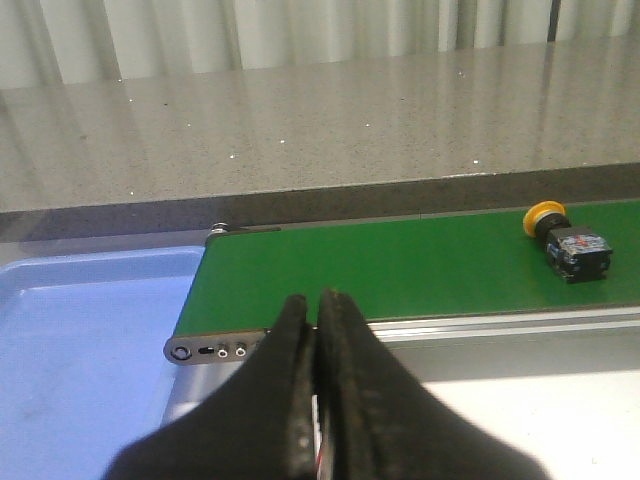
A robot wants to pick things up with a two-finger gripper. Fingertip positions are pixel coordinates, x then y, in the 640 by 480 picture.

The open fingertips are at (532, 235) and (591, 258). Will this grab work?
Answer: No

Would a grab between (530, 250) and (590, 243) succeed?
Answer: Yes

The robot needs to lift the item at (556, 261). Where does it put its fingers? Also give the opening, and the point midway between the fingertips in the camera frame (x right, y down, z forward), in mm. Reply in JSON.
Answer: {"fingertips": [[523, 254], [582, 224]], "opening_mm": 78, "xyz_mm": [208, 19, 441]}

